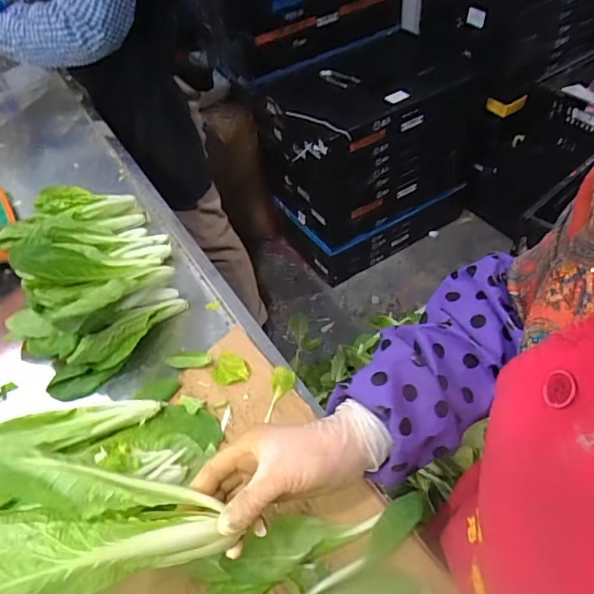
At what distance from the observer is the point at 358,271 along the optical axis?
5.395 ft

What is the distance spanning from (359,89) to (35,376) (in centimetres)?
115.4

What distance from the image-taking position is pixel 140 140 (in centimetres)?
108.7

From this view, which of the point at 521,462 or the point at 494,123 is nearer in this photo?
the point at 521,462

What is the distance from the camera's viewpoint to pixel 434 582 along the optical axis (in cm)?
40.0

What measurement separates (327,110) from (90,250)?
0.863 m

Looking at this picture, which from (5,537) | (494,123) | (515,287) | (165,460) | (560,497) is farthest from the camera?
(494,123)

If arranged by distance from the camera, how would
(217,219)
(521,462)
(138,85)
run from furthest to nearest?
(217,219)
(138,85)
(521,462)

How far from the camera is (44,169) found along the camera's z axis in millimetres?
1043

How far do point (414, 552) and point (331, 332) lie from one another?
3.675 feet

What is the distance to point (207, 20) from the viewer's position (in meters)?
1.276

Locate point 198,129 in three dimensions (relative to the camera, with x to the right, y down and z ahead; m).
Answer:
(-0.226, -0.384, 1.120)

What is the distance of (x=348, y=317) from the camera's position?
1.563 metres

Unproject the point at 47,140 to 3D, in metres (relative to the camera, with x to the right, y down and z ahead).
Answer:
(-0.530, -0.332, 1.039)

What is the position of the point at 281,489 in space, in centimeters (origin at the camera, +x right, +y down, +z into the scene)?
(-1.1, 14.0, 35.5)

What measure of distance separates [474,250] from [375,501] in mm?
1498

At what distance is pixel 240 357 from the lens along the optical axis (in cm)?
55.6

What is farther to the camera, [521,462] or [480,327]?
[480,327]

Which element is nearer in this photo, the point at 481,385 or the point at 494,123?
the point at 481,385

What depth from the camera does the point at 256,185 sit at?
1.590 meters

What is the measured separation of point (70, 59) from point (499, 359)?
2.833 feet

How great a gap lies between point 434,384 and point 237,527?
0.175 metres

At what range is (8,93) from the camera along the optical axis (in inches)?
48.48
